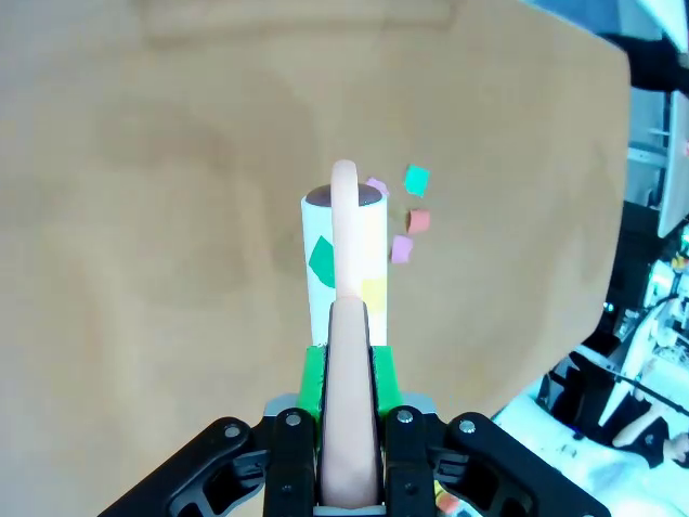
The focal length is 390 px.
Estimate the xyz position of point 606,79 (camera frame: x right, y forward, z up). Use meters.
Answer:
(0.424, 0.492, 0.292)

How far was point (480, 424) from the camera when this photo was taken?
0.098 metres

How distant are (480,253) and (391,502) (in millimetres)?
369

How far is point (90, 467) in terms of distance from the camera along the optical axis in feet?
0.792

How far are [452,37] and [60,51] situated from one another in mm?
310

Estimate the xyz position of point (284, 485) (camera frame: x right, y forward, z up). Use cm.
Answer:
(-1.4, 8.0, -5.2)

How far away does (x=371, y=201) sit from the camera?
17.1 cm

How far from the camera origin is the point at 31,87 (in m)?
0.162

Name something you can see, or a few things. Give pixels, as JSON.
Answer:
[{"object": "roller", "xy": [373, 243]}]

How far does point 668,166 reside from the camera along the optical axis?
3.697ft

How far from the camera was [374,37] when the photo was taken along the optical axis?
269mm

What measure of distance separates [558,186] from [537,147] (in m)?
0.084

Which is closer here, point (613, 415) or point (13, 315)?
point (13, 315)

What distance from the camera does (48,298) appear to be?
0.202m

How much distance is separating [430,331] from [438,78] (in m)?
0.252

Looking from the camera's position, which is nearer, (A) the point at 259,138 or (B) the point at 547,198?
(A) the point at 259,138

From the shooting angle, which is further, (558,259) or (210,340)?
(558,259)

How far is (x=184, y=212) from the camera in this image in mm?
238
